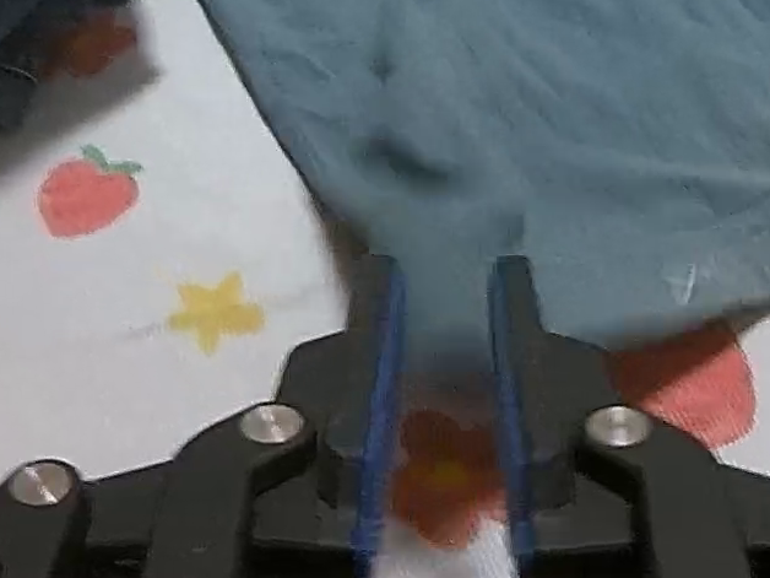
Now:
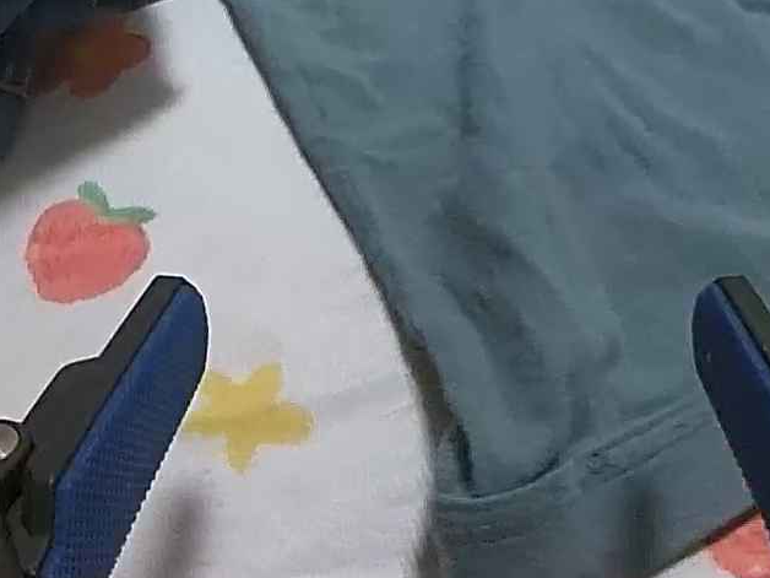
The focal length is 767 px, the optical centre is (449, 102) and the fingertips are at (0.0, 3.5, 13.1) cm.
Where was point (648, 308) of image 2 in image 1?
[543, 230]
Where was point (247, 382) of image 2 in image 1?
[216, 288]
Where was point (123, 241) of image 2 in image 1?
[118, 188]
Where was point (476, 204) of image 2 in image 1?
[403, 152]
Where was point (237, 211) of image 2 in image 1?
[209, 162]
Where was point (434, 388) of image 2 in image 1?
[365, 290]
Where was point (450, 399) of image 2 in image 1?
[378, 299]
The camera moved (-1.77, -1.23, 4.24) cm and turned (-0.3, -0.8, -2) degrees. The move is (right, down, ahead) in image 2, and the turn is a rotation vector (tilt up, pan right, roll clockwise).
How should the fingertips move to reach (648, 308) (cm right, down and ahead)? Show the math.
In image 1: (543, 230)
Lens distortion: too large to triangulate
Estimated depth ≈ 16.0 cm
Right of the camera ≈ 4.4 cm
Down from the camera ≈ 4.5 cm
Offset = (right, down, depth) - fingertips = (4.4, 4.5, 16.0) - (0.0, 3.5, 13.1) = (4.4, 1.0, 2.9) cm
If I closed now, would that point be between the fingertips? no
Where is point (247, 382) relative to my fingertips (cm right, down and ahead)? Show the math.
In image 1: (216, 288)
Lens distortion: significant, but it mostly cancels in the depth
With the camera's turn undone = (216, 288) rotated by (0.3, 0.8, 2) degrees = (222, 275)
Shift in y = 275 - 382 = -107 px
Pixels from centre = 275 - 102 = 173 px
Depth = (focal length * move down - pixels from centre * move ahead) / shift = (767 * (-1.23) - 173 * 4.24) / (-107) = (-943.41 - 733.52) / (-107) = -1676.93 / (-107) = 15.7 cm
Right of the camera ≈ -4.5 cm
Down from the camera ≈ 6.2 cm
Offset = (right, down, depth) - fingertips = (-4.5, 6.2, 15.7) - (0.0, 3.5, 13.1) = (-4.5, 2.7, 2.6) cm
If I closed now, would that point be between the fingertips? no
